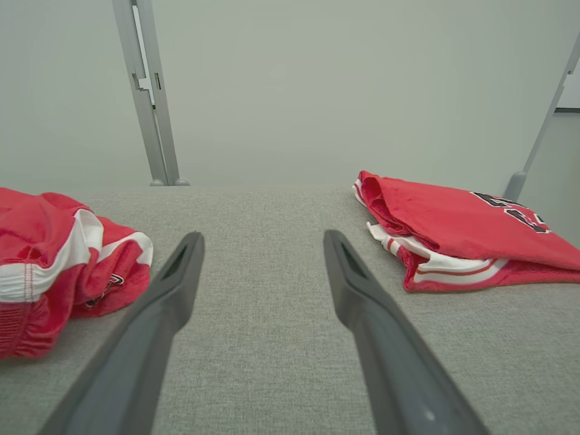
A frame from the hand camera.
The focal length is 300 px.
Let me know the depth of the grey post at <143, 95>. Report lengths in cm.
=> 66.6 centimeters.
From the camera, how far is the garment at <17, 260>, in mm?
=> 162 millimeters.
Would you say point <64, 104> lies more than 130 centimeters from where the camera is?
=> Nope.
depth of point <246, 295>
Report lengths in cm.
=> 25.6 centimeters.
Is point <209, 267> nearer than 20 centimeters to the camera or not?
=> Nope.
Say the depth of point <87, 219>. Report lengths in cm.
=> 22.6 centimeters.
